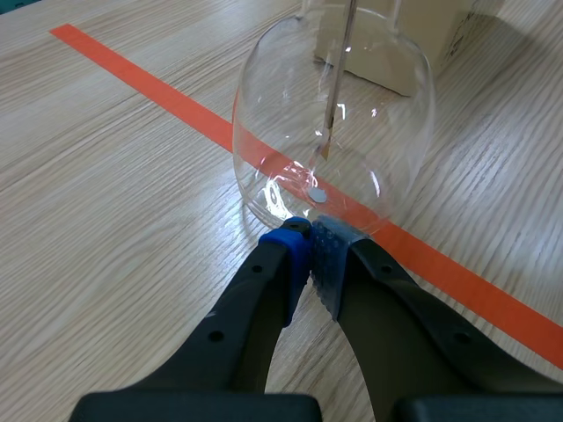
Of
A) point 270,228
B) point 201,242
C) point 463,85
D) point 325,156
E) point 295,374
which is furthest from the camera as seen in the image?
point 463,85

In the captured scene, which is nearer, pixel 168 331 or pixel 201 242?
pixel 168 331

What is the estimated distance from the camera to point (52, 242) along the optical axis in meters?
0.183

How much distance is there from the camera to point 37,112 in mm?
243

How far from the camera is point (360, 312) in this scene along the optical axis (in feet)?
0.378

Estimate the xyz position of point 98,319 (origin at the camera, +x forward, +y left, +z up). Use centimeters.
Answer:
(16.1, 8.7, -4.7)

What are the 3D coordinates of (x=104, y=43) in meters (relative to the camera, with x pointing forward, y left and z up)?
(0.294, 0.155, 0.151)

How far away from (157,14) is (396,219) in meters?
0.295

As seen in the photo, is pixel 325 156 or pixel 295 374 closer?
pixel 295 374

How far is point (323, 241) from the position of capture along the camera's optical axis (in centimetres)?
13.7

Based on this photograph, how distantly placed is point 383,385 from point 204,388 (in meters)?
0.060

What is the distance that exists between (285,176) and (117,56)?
0.604 ft

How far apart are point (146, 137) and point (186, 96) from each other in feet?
0.158

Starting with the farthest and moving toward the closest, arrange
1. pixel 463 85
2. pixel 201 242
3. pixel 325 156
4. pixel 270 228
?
pixel 463 85 → pixel 325 156 → pixel 270 228 → pixel 201 242

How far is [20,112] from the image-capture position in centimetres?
24.2

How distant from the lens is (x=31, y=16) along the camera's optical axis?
31.9 centimetres

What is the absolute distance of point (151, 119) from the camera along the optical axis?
24.0 centimetres

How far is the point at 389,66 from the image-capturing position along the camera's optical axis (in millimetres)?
253

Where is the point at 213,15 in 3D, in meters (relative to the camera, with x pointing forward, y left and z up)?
(0.325, 0.067, 0.193)

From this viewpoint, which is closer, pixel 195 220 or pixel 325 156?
pixel 195 220

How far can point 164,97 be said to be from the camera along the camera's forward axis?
0.833ft

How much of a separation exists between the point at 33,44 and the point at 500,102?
0.382 meters

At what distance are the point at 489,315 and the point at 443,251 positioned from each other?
0.122ft
